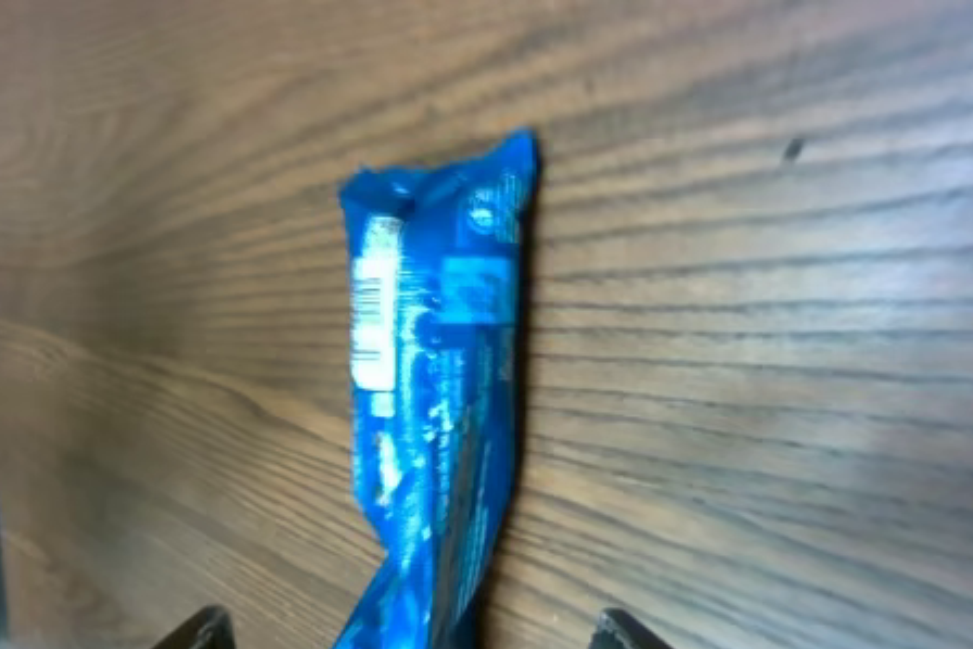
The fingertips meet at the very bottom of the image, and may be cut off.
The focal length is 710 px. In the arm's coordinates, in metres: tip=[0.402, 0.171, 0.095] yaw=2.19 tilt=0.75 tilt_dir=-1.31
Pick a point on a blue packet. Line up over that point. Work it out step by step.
Blue packet: pixel (431, 218)
Going straight down, the gripper lands at: (698, 468)
Error right in the picture ≈ -0.068 m
Error up in the picture ≈ 0.062 m
Picture right, in the arm's axes = (cos(yaw), sin(yaw)) = (cos(2.19), sin(2.19)) = (-0.580, 0.814)
Picture up, in the arm's axes = (-sin(yaw), cos(yaw)) = (-0.814, -0.580)
Move = error right * picture right + error up * picture up = -0.068 * (-0.580, 0.814) + 0.062 * (-0.814, -0.580) = (-0.011, -0.091) m
New position = tip + move = (0.402, 0.171) + (-0.011, -0.091) = (0.391, 0.080) m
Length of the move = sqrt((-0.011)^2 + (-0.091)^2) = 0.092 m
Lined up to begin with (within 0.02 m)? 0.092 >= 0.02, so no
